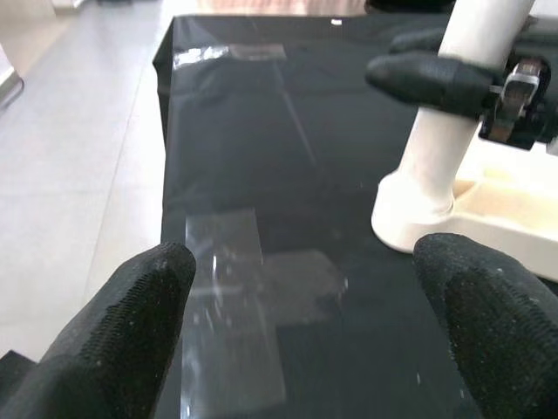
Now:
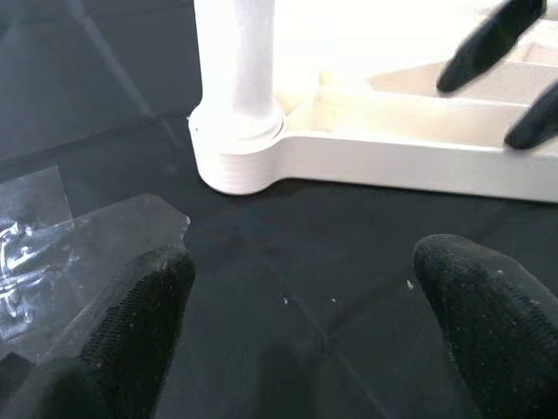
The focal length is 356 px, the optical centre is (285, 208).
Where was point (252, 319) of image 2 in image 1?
[391, 383]
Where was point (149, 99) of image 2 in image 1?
[326, 170]
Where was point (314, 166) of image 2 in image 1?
hidden
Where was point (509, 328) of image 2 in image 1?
on the gripper
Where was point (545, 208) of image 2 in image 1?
out of view
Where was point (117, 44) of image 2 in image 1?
[306, 117]
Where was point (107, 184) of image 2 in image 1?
[289, 234]
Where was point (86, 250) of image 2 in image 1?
[270, 283]
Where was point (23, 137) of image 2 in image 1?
[234, 181]
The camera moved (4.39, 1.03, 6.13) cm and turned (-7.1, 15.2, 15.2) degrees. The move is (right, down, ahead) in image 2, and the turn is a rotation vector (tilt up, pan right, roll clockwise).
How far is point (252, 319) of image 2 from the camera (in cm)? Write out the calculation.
In image 1: (391, 383)
Lens distortion: small
Without the rotation = (391, 383) rotated by (7.1, -15.2, -15.2) degrees = (324, 306)
Parallax in x = 324 − 252 = 72 px
Pixels from centre = 324 − 285 = 39 px
Depth = (focal length × move right − pixels from centre × move ahead) ÷ parallax = (356 × 4.39 − 39 × 6.13) ÷ 72 = (1562.84 − 239.07) ÷ 72 = 1323.77 ÷ 72 = 18.4 cm
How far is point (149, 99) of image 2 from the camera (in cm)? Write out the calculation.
In image 1: (326, 170)
Lens distortion: small
Without the rotation = (326, 170) rotated by (7.1, -15.2, -15.2) degrees = (214, 127)
Parallax in x = 214 − 149 = 65 px
Pixels from centre = 214 − 285 = -71 px
Depth = (focal length × move right − pixels from centre × move ahead) ÷ parallax = (356 × 4.39 − (-71) × 6.13) ÷ 65 = (1562.84 − (-435.23)) ÷ 65 = 1998.07 ÷ 65 = 30.7 cm
